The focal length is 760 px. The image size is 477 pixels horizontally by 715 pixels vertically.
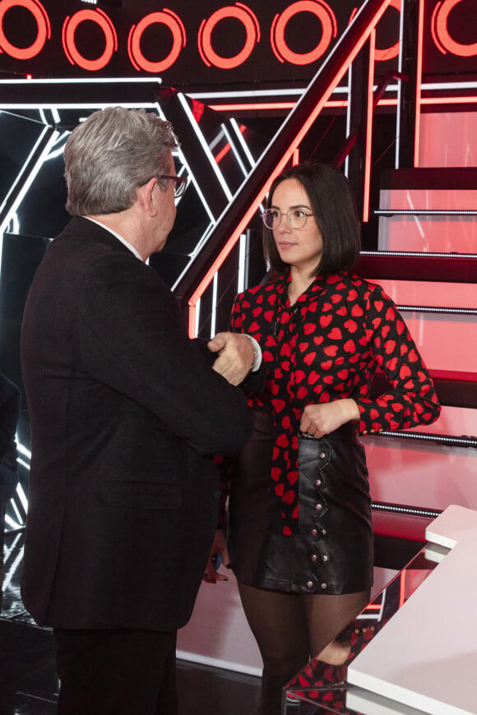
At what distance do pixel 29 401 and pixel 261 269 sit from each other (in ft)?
5.42

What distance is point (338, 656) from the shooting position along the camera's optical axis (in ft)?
3.03

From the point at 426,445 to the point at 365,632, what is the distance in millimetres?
1856

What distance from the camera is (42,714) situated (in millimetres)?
2639

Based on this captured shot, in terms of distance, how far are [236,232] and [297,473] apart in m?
1.20

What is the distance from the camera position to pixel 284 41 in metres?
6.92

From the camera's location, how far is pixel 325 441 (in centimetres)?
182

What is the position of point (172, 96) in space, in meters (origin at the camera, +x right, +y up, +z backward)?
(-0.35, 1.39, -4.05)

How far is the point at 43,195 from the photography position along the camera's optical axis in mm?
4555

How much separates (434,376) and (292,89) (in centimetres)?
480

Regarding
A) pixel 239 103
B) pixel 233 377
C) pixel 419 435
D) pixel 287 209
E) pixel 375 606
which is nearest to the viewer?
pixel 375 606

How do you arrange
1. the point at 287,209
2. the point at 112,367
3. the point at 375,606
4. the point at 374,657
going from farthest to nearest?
the point at 287,209 → the point at 112,367 → the point at 375,606 → the point at 374,657

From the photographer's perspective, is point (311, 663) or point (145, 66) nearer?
point (311, 663)

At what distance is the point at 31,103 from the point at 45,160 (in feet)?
1.54

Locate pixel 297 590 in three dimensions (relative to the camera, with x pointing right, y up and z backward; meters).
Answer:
(0.14, -0.56, -1.83)

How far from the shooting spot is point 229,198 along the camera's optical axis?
477 centimetres

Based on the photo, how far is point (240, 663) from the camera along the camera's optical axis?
9.96ft

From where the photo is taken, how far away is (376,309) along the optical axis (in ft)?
6.16

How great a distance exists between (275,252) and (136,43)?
6.17 m

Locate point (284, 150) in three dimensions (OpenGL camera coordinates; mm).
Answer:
(184, 821, -3021)

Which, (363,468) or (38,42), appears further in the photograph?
(38,42)

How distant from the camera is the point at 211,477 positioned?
5.15 ft

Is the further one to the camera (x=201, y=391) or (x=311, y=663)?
(x=201, y=391)
